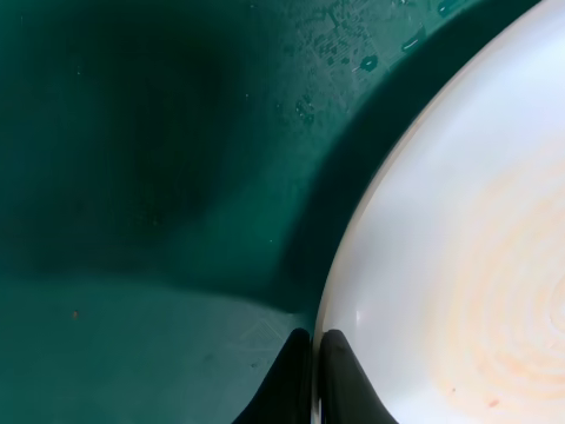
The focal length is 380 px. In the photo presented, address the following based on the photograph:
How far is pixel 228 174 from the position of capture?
9.1 cm

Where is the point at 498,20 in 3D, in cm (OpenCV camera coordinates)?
(5.0, -4.4, 8.3)

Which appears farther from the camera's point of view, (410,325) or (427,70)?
(410,325)

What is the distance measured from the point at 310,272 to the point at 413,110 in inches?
1.91

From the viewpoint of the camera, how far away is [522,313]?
0.111 m

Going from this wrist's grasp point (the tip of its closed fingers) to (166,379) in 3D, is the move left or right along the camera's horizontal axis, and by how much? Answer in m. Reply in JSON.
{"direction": "left", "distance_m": 0.040}

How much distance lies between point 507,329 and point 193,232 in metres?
0.098

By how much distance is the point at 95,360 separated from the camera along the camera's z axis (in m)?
0.106

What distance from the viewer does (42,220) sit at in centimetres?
9.1

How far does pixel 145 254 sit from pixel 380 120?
2.57 inches

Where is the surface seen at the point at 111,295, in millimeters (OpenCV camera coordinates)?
(-42, 21, 99)

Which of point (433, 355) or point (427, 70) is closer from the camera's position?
point (427, 70)

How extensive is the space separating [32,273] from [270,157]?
0.206ft

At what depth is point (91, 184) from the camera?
0.293 feet

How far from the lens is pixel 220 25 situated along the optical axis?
80 millimetres

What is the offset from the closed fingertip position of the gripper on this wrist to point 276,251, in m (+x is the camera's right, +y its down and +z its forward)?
(-0.009, -0.024, 0.004)

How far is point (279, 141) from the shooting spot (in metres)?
0.089

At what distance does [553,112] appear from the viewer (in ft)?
0.295

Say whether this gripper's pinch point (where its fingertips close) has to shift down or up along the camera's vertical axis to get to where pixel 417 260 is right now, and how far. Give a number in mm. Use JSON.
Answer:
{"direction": "up", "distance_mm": 21}

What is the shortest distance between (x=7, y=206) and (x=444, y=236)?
10.5 cm

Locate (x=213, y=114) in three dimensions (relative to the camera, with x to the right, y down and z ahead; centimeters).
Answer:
(-1.5, -2.1, 8.6)

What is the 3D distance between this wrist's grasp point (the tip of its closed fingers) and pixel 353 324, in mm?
18

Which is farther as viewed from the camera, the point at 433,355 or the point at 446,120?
the point at 433,355

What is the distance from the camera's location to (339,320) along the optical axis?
106 mm

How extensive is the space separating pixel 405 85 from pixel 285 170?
3.4 centimetres
